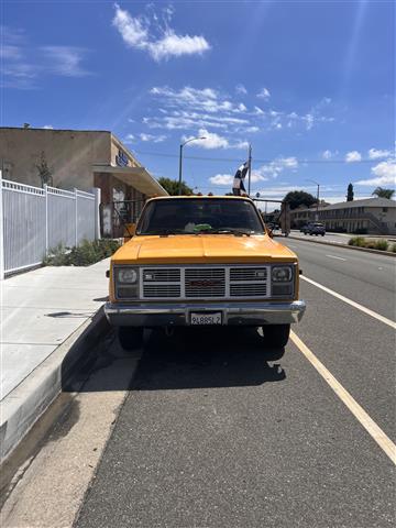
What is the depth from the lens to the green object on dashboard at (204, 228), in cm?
670.9
